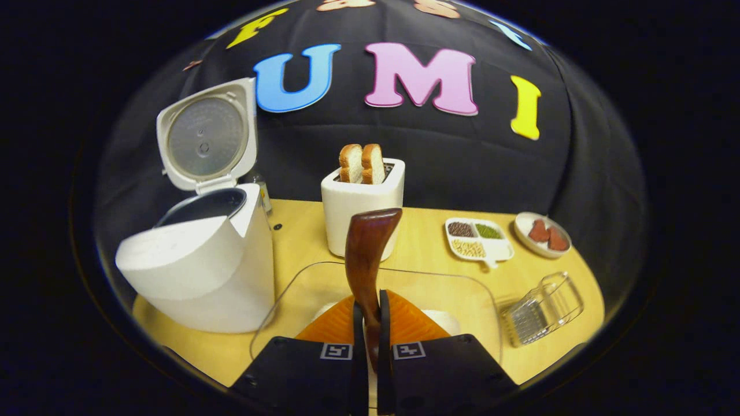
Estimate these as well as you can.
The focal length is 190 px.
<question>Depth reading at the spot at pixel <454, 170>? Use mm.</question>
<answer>536 mm</answer>
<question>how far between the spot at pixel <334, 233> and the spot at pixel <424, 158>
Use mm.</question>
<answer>390 mm</answer>
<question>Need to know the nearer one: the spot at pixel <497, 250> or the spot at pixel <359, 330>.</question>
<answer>the spot at pixel <359, 330></answer>
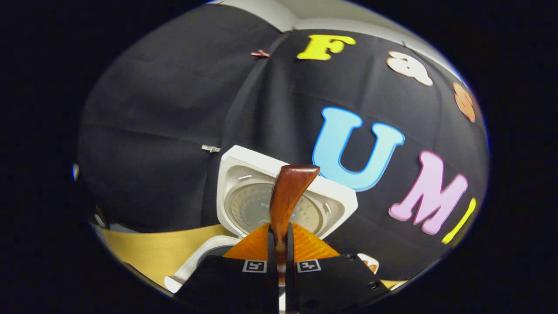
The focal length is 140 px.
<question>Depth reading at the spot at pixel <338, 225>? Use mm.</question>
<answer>204 mm</answer>
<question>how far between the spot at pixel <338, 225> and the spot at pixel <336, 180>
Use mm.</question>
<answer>321 mm</answer>
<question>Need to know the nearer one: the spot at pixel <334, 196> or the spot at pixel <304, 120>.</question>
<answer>the spot at pixel <334, 196></answer>
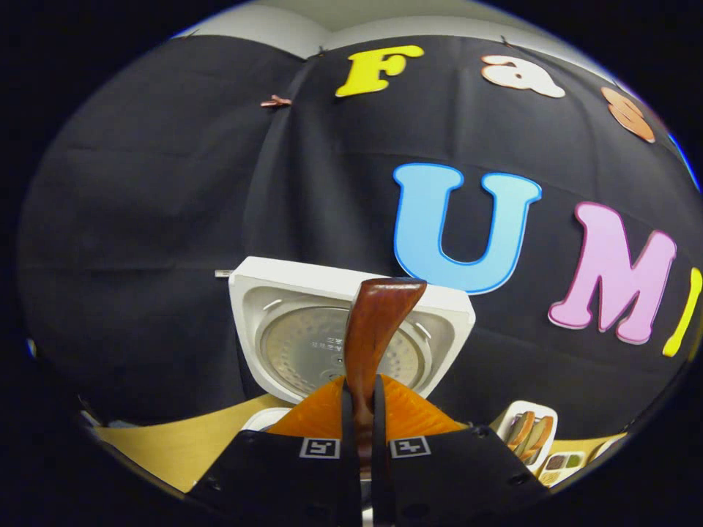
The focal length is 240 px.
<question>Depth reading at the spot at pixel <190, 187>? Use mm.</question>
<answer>714 mm</answer>
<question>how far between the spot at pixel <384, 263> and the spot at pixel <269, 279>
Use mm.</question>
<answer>411 mm</answer>
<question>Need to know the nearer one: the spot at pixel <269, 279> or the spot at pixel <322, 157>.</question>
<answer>the spot at pixel <269, 279></answer>
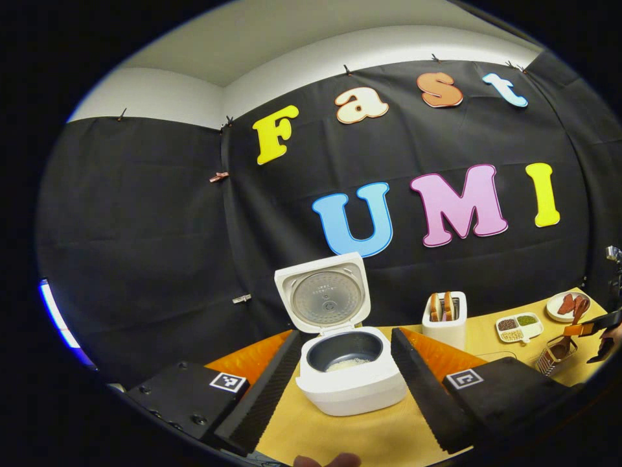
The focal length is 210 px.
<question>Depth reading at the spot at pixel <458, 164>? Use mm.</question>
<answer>597 mm</answer>
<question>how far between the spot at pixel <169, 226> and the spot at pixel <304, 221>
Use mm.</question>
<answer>645 mm</answer>
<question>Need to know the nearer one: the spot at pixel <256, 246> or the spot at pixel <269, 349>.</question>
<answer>the spot at pixel <269, 349></answer>
